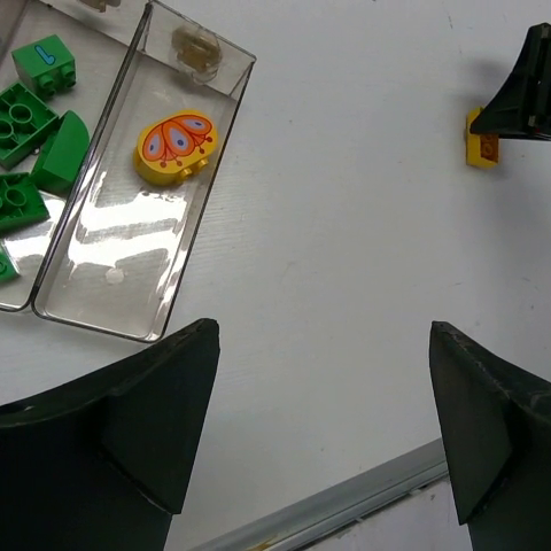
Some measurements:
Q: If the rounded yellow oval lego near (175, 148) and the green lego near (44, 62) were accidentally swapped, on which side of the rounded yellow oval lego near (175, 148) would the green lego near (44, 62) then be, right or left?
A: right
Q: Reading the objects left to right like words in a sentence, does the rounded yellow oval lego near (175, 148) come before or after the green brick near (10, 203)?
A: after
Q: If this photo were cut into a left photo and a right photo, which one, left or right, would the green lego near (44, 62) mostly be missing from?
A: right
